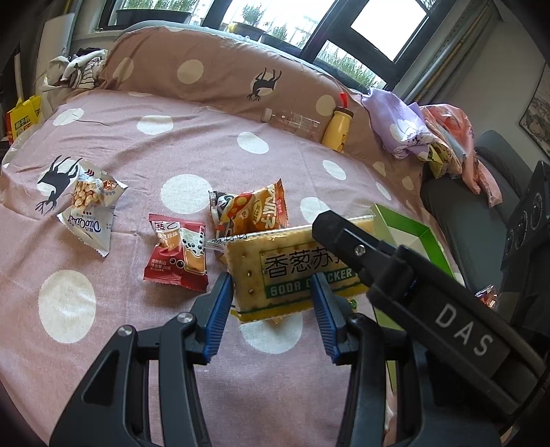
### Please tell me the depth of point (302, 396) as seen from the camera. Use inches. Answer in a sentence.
The camera is 5.7 inches from point (302, 396).

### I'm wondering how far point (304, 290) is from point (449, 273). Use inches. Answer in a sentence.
I get 14.4 inches.

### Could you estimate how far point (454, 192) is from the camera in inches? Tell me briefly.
Looks like 26.6 inches.

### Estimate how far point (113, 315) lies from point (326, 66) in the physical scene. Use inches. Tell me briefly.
Close to 58.1 inches.

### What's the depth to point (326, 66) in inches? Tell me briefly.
Estimated at 40.4 inches.

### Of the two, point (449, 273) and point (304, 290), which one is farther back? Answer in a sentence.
Point (449, 273) is the more distant one.

